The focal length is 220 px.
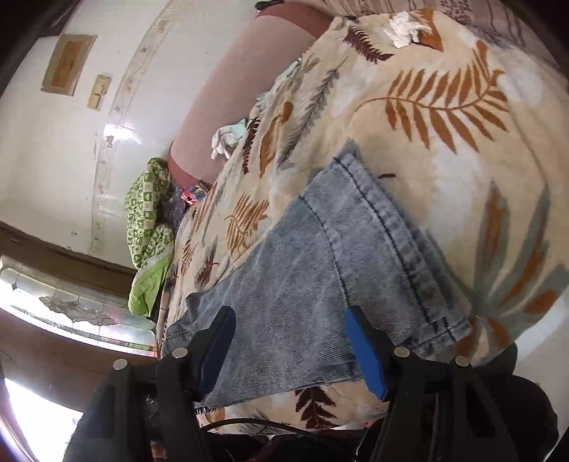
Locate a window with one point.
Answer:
(71, 313)

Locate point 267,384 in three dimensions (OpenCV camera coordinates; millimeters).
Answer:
(-23, 143, 202)

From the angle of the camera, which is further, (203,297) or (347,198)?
(203,297)

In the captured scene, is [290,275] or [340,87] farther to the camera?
[340,87]

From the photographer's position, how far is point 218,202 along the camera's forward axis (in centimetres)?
54.3

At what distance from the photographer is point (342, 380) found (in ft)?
0.469

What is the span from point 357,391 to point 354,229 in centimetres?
13.4

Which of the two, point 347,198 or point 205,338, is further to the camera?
point 347,198

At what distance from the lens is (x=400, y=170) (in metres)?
0.158

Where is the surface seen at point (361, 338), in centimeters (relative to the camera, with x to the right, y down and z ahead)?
(3.2, 3.8, 8.7)

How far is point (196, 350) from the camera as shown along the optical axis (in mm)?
76

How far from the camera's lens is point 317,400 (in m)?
0.171

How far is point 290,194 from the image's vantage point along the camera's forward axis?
24.0 cm

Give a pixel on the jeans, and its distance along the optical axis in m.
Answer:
(355, 256), 0.159 m

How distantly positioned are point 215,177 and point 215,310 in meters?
0.524

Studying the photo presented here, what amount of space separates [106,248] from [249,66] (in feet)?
4.736

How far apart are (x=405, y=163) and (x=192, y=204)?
2.576 feet

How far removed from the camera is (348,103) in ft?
0.757

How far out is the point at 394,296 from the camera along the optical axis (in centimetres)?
12.5
